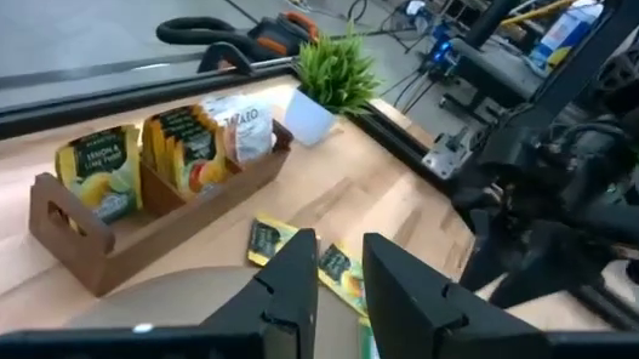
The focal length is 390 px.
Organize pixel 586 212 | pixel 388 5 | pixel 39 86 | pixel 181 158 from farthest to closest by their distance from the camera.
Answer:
pixel 388 5
pixel 39 86
pixel 181 158
pixel 586 212

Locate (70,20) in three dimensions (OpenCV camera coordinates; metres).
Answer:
(-1.321, -0.847, 2.028)

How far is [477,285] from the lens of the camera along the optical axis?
1.110ft

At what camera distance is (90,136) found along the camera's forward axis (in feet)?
0.898

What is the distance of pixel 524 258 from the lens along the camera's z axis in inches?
11.89

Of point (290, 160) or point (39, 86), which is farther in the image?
point (39, 86)

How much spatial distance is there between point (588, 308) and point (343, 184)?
420 mm

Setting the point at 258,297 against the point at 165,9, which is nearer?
the point at 258,297

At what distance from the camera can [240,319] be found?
2.39 inches

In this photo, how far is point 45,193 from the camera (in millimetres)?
257

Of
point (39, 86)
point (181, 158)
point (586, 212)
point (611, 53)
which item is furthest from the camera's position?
point (39, 86)

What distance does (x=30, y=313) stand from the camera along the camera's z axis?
0.819 ft

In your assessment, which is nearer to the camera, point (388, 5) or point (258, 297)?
point (258, 297)

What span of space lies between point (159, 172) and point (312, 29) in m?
1.520

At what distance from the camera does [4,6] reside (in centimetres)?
185.2

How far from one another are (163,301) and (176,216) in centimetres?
6.6

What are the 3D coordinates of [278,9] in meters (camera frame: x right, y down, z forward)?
(-0.382, -1.561, 3.577)

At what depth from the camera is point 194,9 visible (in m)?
2.809

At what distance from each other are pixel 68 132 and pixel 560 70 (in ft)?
1.997

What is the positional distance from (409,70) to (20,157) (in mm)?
3865

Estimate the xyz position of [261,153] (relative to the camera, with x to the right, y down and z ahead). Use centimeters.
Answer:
(-6.2, -2.7, 41.1)

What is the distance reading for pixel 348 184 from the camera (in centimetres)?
53.9

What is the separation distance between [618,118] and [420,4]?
15.601 feet
